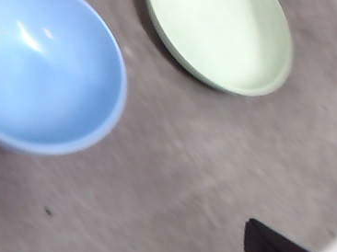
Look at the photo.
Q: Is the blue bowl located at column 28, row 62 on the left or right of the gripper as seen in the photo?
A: That's left.
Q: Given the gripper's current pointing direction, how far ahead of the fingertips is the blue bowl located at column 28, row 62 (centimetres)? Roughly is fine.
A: Roughly 23 centimetres ahead of the tips.
